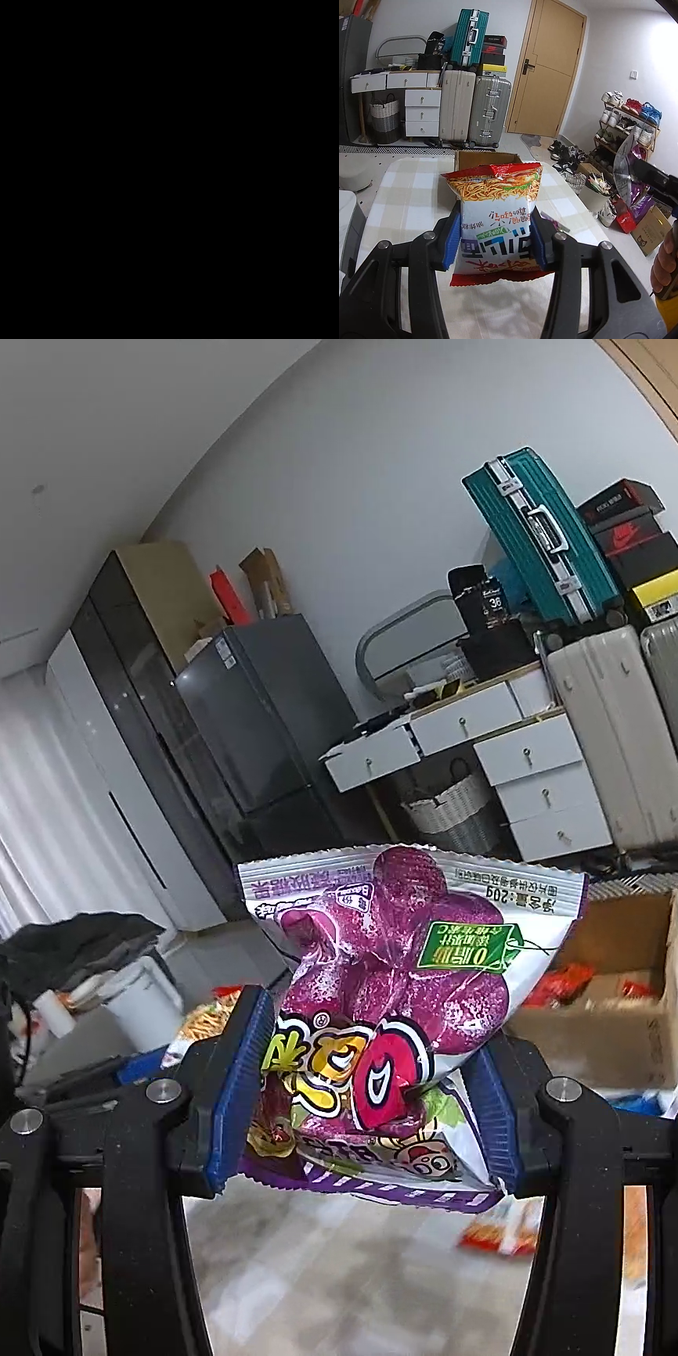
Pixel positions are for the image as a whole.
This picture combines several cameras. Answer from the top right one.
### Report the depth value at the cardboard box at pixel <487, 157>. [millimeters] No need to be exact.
Approximately 522 mm

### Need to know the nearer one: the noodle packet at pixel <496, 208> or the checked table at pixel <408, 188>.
The noodle packet

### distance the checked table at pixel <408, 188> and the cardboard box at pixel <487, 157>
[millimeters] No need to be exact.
Approximately 282 mm

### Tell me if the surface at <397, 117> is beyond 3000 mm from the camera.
No

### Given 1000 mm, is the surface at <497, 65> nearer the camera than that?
No

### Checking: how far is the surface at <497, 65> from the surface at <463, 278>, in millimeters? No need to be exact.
Approximately 1879 mm

